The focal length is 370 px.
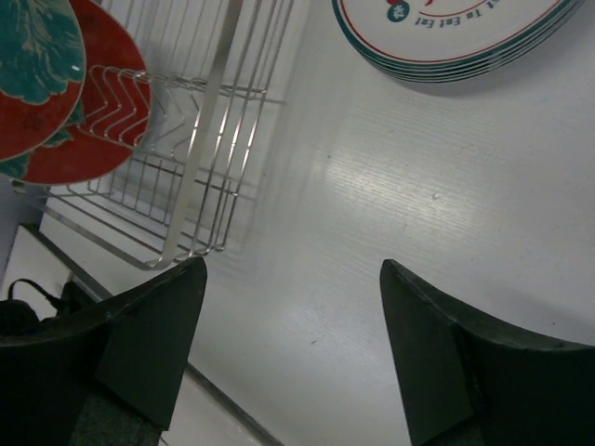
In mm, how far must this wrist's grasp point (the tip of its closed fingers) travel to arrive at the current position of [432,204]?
193

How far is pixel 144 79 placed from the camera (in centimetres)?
45.6

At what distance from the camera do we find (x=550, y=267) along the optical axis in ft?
0.846

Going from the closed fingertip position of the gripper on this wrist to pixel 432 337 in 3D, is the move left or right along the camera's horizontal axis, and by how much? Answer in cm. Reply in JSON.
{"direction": "right", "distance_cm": 3.6}

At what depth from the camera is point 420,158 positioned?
12.24 inches

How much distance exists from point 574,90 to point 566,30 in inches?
1.82

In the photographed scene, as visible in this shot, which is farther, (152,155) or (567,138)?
(152,155)

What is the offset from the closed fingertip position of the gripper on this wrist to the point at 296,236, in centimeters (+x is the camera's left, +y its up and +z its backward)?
(0.4, 0.3, -21.9)

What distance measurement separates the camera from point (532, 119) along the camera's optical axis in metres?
0.271

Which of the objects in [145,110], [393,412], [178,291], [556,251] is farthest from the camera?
[145,110]

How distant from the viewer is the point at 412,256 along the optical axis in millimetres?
308

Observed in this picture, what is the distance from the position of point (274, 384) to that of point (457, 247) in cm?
22.4

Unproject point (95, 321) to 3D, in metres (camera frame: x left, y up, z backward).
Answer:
(0.048, -0.023, -0.082)

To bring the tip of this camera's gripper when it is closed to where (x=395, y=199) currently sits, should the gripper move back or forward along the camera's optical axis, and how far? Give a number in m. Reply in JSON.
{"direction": "forward", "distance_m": 0.170}

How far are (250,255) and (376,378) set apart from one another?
0.177 m

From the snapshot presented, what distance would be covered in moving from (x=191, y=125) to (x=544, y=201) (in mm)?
388

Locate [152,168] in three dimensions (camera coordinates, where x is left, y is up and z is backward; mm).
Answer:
(206, 70, -490)

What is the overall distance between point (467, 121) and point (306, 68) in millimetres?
173

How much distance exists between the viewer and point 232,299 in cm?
40.4

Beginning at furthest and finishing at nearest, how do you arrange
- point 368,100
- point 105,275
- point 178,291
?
1. point 105,275
2. point 368,100
3. point 178,291

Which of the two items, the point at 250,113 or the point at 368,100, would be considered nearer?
the point at 368,100

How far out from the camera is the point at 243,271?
15.71 inches

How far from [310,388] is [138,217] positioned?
1.059 feet

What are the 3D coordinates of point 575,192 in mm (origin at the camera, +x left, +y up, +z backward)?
(-190, 19, -254)

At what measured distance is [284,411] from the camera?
1.181ft

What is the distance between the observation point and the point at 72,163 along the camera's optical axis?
0.435 metres

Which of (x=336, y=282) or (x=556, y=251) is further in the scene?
(x=336, y=282)
